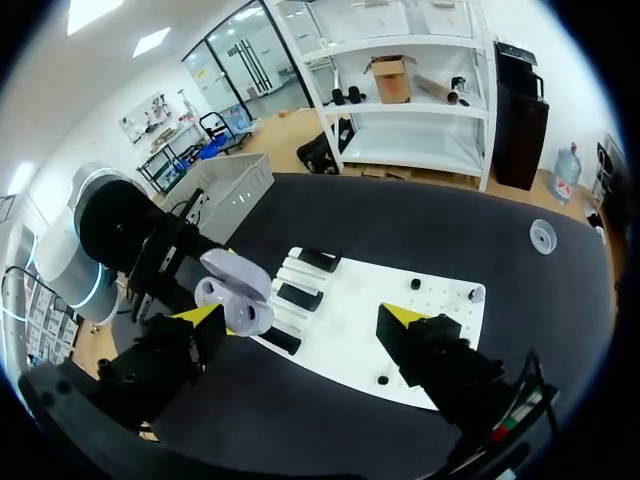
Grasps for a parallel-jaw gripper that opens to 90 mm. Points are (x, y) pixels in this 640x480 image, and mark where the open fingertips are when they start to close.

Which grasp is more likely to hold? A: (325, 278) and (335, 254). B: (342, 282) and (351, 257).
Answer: A

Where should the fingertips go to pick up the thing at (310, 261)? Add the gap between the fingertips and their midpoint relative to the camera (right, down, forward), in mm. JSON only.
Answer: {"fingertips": [[315, 276], [327, 251]], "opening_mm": 43, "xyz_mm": [19, 43, 300]}

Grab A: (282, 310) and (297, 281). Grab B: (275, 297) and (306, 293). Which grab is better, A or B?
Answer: A

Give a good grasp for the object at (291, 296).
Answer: [[297, 315], [311, 287]]

